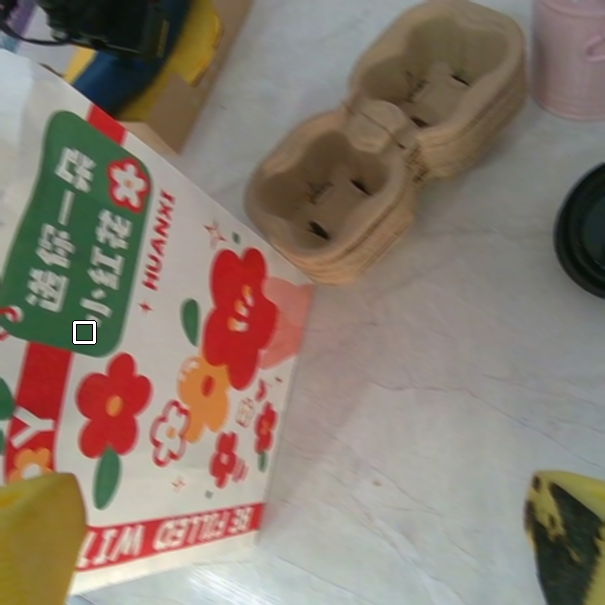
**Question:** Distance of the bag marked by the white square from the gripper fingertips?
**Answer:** about 150mm

